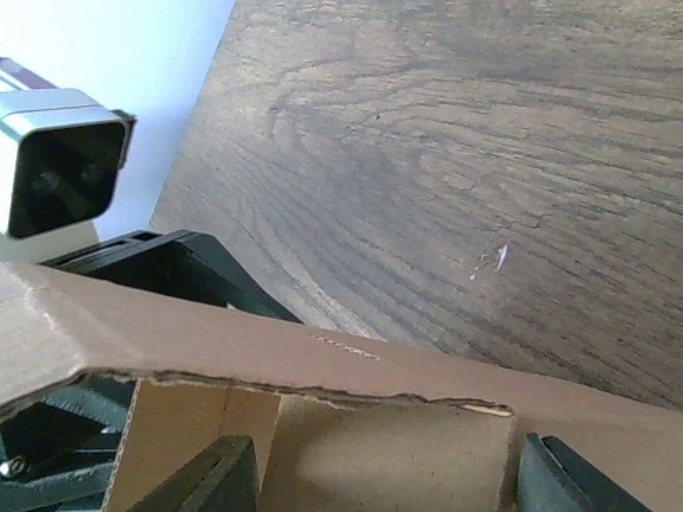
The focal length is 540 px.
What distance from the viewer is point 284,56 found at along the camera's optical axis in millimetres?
477

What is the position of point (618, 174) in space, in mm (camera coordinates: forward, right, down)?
(201, 106, -31)

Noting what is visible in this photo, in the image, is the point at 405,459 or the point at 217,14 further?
the point at 217,14

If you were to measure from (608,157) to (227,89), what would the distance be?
1.455 ft

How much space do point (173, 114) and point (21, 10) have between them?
17.9cm

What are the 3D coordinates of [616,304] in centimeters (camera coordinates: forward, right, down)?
(18.9, 10.0, 1.7)

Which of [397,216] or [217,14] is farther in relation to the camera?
[217,14]

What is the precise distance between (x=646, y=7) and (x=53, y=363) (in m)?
0.238

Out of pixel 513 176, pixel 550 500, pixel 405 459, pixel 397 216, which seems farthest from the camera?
pixel 397 216

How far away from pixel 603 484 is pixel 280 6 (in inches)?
20.69

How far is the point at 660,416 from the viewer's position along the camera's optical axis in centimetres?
14.4

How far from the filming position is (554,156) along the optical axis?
8.93 inches

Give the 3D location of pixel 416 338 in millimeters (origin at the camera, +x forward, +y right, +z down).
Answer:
(265, 37, 41)

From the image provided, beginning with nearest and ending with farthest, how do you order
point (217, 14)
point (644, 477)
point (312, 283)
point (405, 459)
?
point (405, 459) < point (644, 477) < point (312, 283) < point (217, 14)

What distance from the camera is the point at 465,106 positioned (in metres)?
0.280

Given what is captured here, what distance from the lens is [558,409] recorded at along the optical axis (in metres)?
0.111

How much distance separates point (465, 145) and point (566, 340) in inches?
4.55

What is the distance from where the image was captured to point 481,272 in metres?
0.243

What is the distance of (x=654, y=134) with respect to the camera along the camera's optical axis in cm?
19.3

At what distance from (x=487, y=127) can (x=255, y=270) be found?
222mm

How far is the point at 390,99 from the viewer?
1.097ft

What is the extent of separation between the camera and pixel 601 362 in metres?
0.188

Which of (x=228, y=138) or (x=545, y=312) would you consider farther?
(x=228, y=138)
